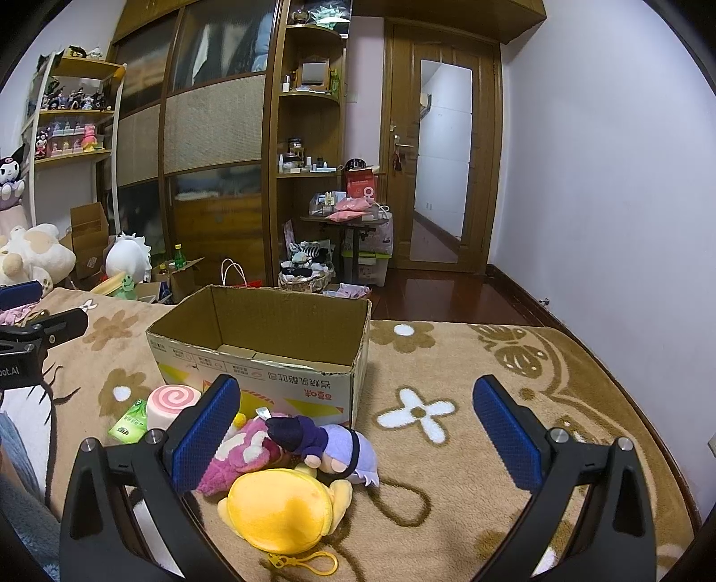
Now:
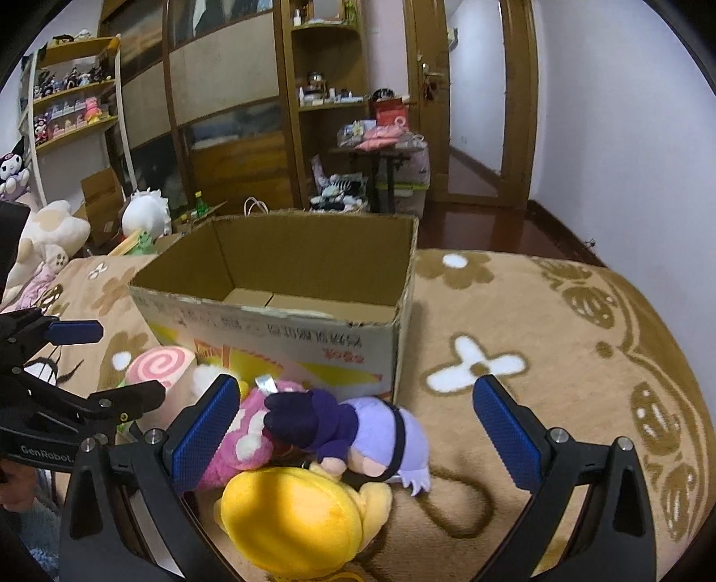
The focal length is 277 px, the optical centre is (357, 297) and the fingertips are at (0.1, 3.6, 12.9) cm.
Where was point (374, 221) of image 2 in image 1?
[338, 301]
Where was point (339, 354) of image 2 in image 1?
[315, 393]
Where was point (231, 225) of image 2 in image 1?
[226, 293]
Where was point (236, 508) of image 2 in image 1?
[240, 497]
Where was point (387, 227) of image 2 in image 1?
[348, 306]
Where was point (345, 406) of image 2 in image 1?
[319, 428]
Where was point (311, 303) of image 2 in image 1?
[288, 360]
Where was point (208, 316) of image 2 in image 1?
[222, 364]
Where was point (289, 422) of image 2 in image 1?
[284, 432]
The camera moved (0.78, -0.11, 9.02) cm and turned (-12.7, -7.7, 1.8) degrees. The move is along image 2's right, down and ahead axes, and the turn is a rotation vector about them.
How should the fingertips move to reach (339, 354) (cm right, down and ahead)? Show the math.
Same point in image 1: (315, 393)
Lens distortion: too large to triangulate
Estimated depth ~ 16.2 cm
Right of the camera = (x - centre x) * depth / focal length = (339 - 357) * 16.2 / 277 = -1.1 cm
Down from the camera = (y - centre y) * depth / focal length = (354 - 297) * 16.2 / 277 = 3.3 cm
From the fingertips = (right, down, depth) - fingertips = (-1.1, 3.3, 16.2) - (0.1, 3.6, 12.9) = (-1.2, -0.3, 3.3) cm
Between the fingers? no
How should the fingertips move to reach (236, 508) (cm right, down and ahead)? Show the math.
Same point in image 1: (240, 497)
Lens distortion: significant, but it mostly cancels in the depth
Without the rotation = (240, 497) rotated by (12.7, 7.7, -1.8) degrees = (297, 412)
Parallax in y = 412 - 508 = -96 px
Pixels from centre = 412 - 297 = 115 px
Depth = (focal length * move down - pixels from centre * move ahead) / parallax = (277 * (-0.11) - 115 * 9.02) / (-96) = (-30.47 - 1037.3) / (-96) = -1067.77 / (-96) = 11.1 cm
Right of the camera ~ -6.9 cm
Down from the camera ~ 12.0 cm
From the fingertips = (right, down, depth) - fingertips = (-6.9, 12.0, 11.1) - (0.1, 3.6, 12.9) = (-7.0, 8.4, -1.8) cm
Between the fingers? no
